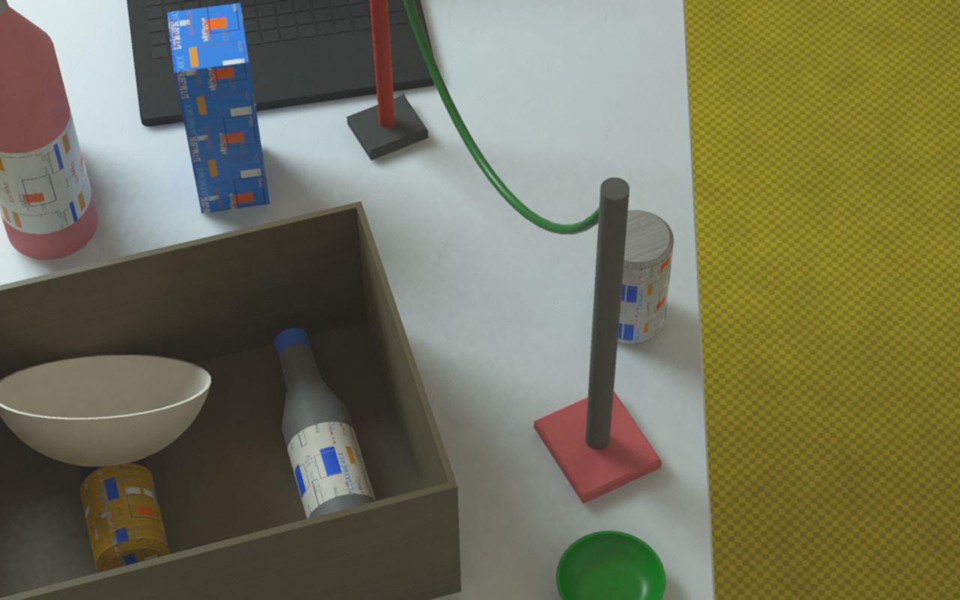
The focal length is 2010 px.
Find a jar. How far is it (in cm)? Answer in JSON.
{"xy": [122, 514], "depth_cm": 167.3}
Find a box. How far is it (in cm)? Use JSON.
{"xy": [218, 106], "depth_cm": 183.3}
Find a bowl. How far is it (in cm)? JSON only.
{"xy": [103, 397], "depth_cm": 177.2}
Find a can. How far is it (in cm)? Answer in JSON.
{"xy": [645, 277], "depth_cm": 176.6}
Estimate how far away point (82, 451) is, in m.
1.632
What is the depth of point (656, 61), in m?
2.063
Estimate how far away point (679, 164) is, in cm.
198.0
